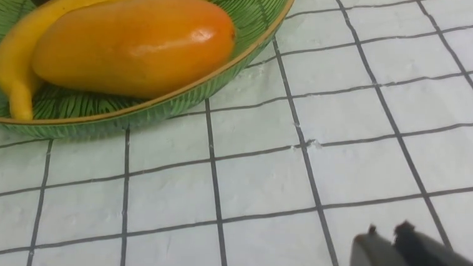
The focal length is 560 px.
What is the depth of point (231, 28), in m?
0.33
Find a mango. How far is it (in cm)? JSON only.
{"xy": [131, 48], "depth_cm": 31.2}
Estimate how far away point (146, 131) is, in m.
0.33
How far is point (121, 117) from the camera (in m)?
0.30
